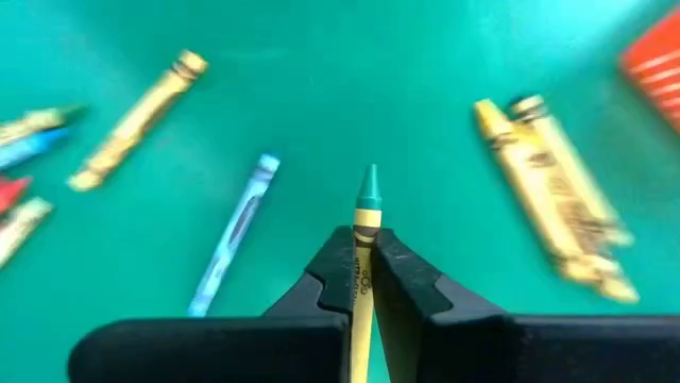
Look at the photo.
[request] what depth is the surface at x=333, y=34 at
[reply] Maybe 16.7 cm.
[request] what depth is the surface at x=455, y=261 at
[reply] Maybe 16.1 cm.
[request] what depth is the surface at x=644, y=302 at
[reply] Maybe 16.1 cm.
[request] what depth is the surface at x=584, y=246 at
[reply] Maybe 15.6 cm.
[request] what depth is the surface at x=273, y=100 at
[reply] Maybe 16.5 cm.
